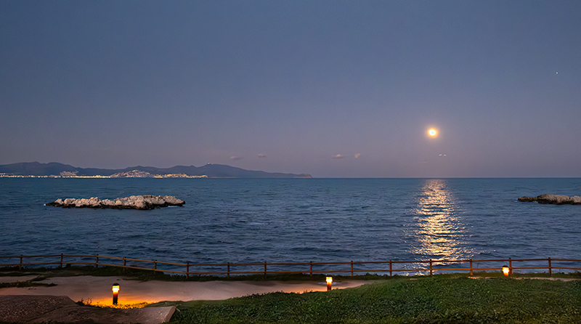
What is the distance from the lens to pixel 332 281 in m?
18.5

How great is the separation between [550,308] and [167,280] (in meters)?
17.2

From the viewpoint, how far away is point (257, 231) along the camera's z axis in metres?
47.4

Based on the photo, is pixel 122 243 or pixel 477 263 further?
pixel 122 243

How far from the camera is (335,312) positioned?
39.4 ft

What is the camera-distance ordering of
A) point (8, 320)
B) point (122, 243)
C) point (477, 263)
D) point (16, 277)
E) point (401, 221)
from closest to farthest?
point (8, 320) → point (16, 277) → point (477, 263) → point (122, 243) → point (401, 221)

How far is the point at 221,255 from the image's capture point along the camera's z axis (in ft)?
107

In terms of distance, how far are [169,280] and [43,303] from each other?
7718 mm

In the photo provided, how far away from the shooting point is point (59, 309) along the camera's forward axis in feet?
37.4

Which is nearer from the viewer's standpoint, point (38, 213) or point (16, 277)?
point (16, 277)

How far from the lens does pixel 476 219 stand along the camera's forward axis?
60.1 meters

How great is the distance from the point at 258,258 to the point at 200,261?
5211mm

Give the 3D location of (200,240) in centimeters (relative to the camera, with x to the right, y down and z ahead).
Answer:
(-1058, 913, 4047)

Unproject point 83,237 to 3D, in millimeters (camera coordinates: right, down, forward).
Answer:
(-25239, 9182, 42250)

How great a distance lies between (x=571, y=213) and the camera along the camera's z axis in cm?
6869

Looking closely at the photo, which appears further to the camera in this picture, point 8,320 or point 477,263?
point 477,263

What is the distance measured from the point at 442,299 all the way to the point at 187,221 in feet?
167

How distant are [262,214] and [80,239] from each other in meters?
33.8

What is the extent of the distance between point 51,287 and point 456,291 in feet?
61.4

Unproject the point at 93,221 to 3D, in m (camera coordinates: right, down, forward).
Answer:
(-32.57, 9.78, 57.12)

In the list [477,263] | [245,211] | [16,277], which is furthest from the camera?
[245,211]

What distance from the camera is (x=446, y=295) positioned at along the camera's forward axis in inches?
518

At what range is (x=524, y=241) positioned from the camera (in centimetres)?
4019
